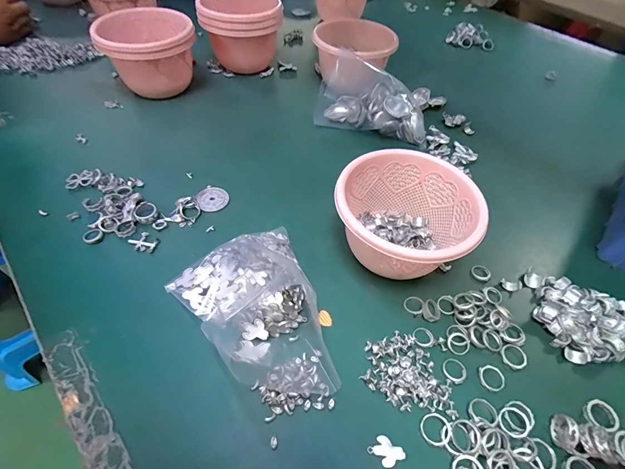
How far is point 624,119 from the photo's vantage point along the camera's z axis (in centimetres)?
60.6

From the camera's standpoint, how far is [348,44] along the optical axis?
60.1 centimetres

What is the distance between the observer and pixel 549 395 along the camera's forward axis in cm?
29.5

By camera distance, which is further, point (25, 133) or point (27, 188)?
point (25, 133)

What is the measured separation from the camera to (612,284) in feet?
1.251

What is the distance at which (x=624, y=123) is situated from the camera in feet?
1.973

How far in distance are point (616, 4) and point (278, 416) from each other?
7.080ft

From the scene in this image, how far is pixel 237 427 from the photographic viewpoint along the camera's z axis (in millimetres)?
274

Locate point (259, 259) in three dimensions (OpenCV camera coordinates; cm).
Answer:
(-5.7, 2.7, 35.1)

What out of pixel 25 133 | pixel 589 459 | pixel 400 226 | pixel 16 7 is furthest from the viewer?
pixel 16 7

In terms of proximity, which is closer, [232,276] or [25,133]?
[232,276]

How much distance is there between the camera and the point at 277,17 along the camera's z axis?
0.593 meters

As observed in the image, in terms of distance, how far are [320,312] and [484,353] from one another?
16.6cm

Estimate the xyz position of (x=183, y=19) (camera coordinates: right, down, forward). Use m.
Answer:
(-0.221, -0.368, 0.563)

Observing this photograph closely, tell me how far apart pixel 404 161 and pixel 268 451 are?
32.3 centimetres

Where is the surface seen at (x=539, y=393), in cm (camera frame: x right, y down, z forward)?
(20.9, 14.6, 29.4)

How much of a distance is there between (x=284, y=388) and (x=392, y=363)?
10.2 centimetres

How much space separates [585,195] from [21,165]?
0.780 metres

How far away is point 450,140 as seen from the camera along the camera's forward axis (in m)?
0.528

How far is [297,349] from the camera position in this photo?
317 millimetres

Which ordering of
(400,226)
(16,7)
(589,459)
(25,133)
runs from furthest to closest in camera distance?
(16,7) > (25,133) > (400,226) > (589,459)

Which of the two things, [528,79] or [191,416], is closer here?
[191,416]

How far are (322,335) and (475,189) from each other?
0.720 ft
